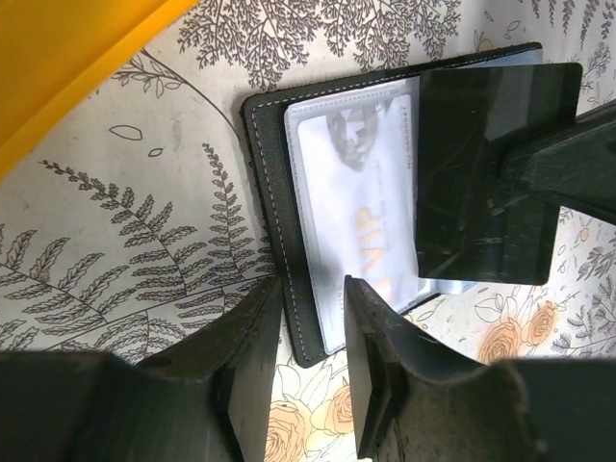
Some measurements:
What distance is pixel x=64, y=85 from the camera at (inches)? Answer in a sentence.
It's about 3.2 inches away.

What distance is pixel x=113, y=272 from the camera at (inches)? Answer in a sentence.
It's about 4.9 inches away.

What distance is pixel x=350, y=137 from the camera at (inches)? Answer in a sentence.
It's about 5.8 inches away.

What distance is the dark card near x=487, y=173 from the camera at (inches)? Answer in a sentence.
It's about 6.2 inches away.

What distance is the open card holder near x=268, y=192 from the camera at (inches)? Answer in a sentence.
It's about 5.4 inches away.

What distance is pixel x=66, y=347 from the camera at (inches)? Answer in a sentence.
It's about 4.8 inches away.

distance camera pixel x=402, y=60
I need it in inches. Tell me briefly.
Close to 6.3 inches.

camera to pixel x=447, y=165 distance pls
I need it in inches. Tell me briefly.
Looks like 6.3 inches.

